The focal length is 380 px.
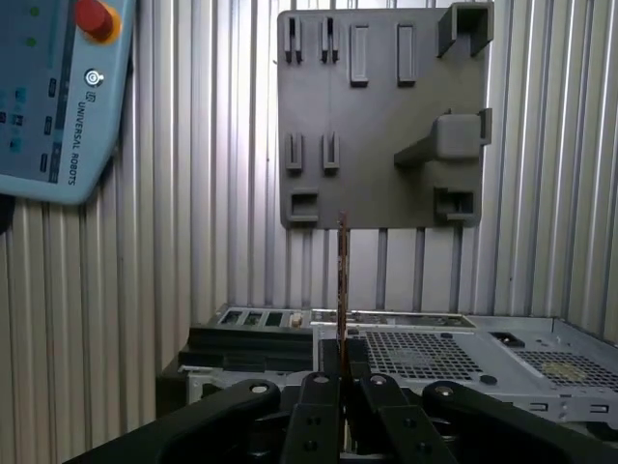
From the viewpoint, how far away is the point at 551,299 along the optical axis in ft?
1.31

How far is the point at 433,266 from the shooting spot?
400mm

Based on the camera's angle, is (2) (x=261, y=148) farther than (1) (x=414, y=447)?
Yes

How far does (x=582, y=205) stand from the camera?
0.39 meters

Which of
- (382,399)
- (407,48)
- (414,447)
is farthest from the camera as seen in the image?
(407,48)

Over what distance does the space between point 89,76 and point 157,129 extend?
0.07 m

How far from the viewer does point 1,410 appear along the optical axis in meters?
0.42

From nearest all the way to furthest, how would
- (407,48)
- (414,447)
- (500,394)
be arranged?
(414,447) < (500,394) < (407,48)

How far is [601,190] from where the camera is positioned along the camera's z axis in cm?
39.1

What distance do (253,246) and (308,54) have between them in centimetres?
20.1

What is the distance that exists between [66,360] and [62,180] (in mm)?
197

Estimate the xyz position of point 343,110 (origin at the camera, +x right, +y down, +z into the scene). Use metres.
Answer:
(0.034, -0.125, 0.381)

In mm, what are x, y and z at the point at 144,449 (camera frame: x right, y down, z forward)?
(-35, 46, 81)

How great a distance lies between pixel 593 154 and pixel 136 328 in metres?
0.51

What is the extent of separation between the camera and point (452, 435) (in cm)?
10.9

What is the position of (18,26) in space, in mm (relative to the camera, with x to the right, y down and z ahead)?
(-274, -197, 356)

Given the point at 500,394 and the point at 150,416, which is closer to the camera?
the point at 500,394

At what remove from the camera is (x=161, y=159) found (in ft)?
1.29

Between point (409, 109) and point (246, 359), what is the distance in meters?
0.28

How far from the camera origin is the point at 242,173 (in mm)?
394

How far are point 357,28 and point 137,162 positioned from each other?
0.26 metres

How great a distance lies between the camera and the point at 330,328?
340 mm
